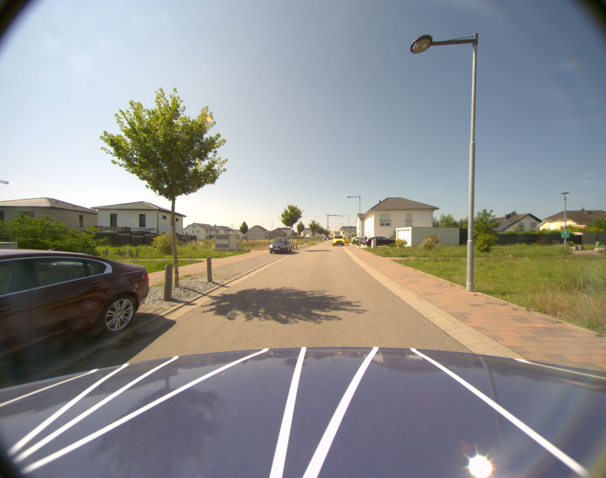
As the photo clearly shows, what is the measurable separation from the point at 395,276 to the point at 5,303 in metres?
9.10

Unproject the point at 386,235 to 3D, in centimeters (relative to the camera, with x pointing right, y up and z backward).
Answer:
(1317, 88, -3410)

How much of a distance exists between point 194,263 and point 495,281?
13445mm

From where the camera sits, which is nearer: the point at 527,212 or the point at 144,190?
the point at 144,190

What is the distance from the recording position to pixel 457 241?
91.8ft

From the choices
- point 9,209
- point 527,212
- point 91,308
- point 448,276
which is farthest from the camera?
point 527,212

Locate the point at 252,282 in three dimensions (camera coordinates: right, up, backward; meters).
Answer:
(-1.98, -1.58, -8.13)

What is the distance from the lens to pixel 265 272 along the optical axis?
10.3 metres

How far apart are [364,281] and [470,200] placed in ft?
13.1

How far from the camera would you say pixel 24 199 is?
3518 cm

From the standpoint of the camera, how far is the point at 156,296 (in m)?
5.78

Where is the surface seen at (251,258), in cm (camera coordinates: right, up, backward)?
(-404, -127, -1626)

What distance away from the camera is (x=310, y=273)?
31.8ft

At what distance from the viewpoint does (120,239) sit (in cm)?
2258

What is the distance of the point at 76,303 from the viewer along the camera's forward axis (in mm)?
2874

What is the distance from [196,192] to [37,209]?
46.2 meters

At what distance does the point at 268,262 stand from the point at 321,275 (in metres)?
5.71

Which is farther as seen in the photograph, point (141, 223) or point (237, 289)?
point (141, 223)

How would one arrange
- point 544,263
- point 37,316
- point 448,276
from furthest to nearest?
point 544,263
point 448,276
point 37,316

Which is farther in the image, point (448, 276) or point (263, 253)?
point (263, 253)

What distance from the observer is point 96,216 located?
4140 cm

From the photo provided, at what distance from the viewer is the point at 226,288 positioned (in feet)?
23.9

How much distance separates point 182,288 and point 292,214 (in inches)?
710
